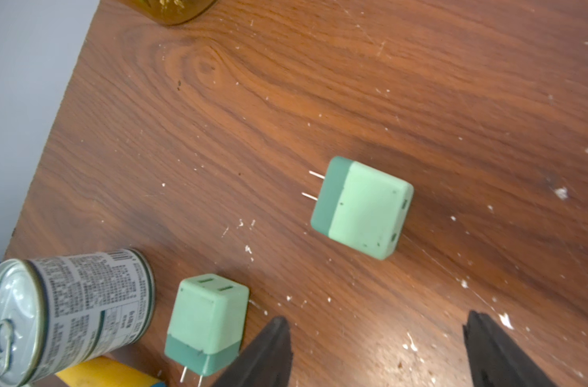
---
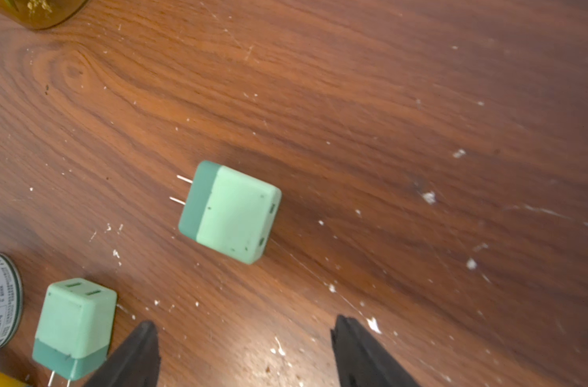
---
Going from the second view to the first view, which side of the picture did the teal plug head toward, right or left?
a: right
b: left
a: right
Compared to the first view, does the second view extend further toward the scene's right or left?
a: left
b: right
b: right
